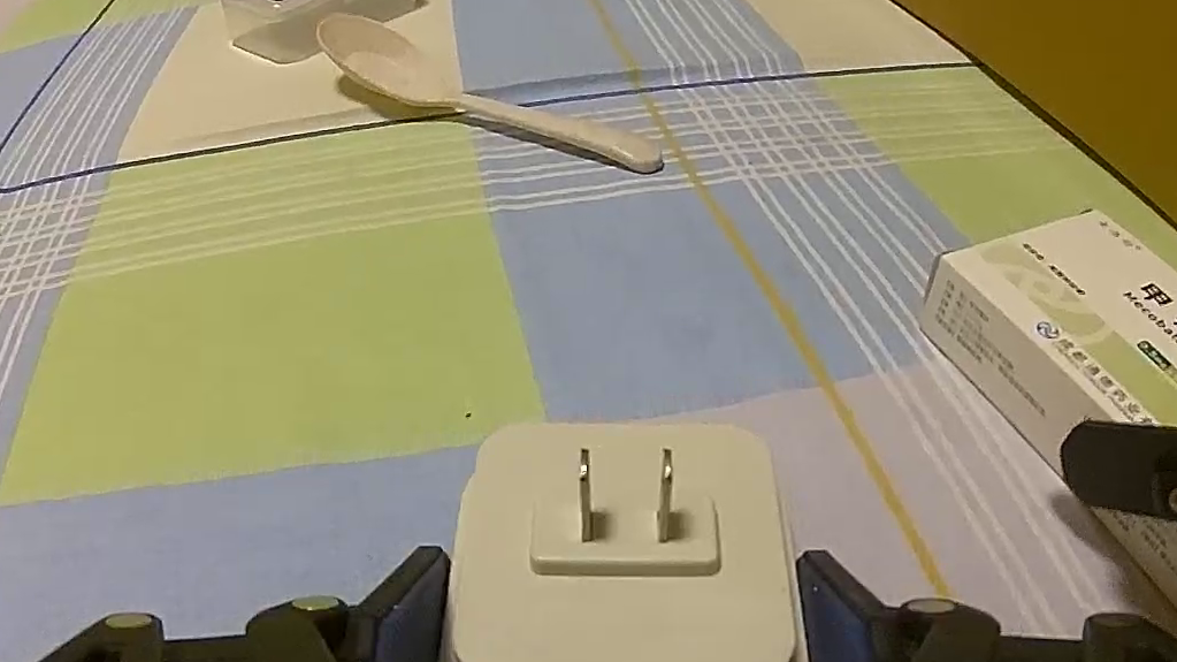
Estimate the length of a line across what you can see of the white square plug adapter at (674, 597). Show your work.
Actual size ≈ 5.6 cm
Endpoints: (448, 599), (798, 596)
Size in pixels = √((798 - 448)² + (599 - 596)²) = 350 px
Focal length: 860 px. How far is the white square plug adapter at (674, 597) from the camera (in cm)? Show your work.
Distance from the camera = focal length · actual size / size in pixels = 860 · 5.6 / 350 = 13.8 cm
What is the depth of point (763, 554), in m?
0.14
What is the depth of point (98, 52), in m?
0.38
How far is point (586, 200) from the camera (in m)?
0.28
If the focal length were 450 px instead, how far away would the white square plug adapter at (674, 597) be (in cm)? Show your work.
Distance from the camera = focal length · actual size / size in pixels = 450 · 5.6 / 350 = 7.2 cm
